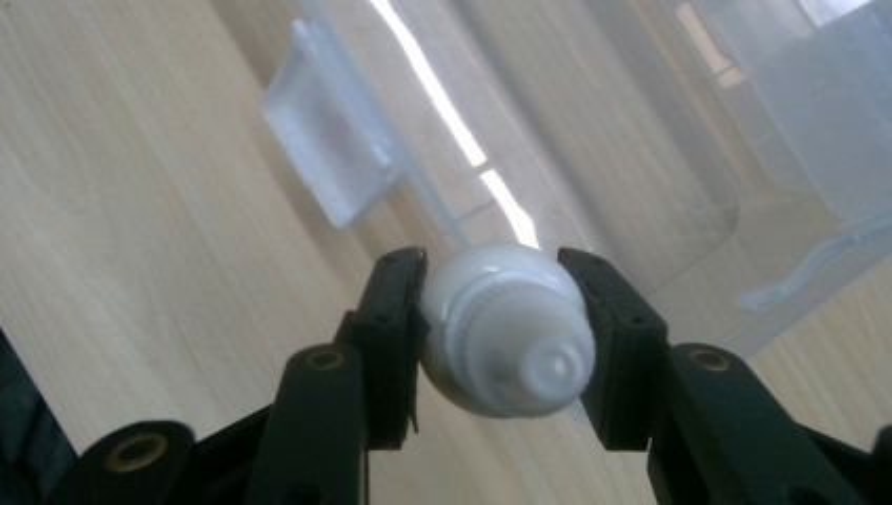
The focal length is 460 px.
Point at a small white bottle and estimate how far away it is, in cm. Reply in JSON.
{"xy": [505, 329], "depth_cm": 7.4}
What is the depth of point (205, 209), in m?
0.248
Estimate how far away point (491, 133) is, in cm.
26.9
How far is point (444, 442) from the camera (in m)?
0.255
